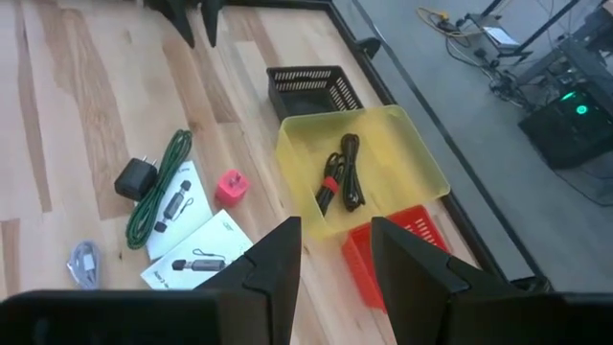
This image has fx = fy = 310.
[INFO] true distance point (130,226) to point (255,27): 47.2 centimetres.
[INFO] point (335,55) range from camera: 69.0 centimetres.
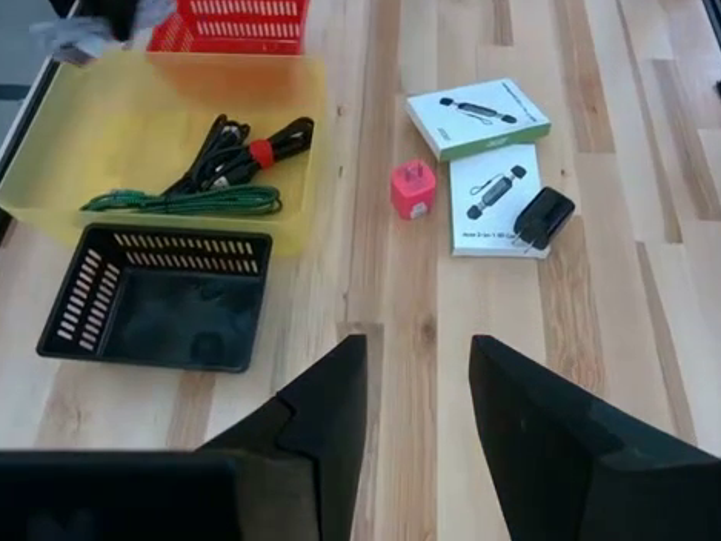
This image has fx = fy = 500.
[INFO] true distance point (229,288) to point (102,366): 11.7 centimetres.
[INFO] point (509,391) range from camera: 8.1 centimetres.
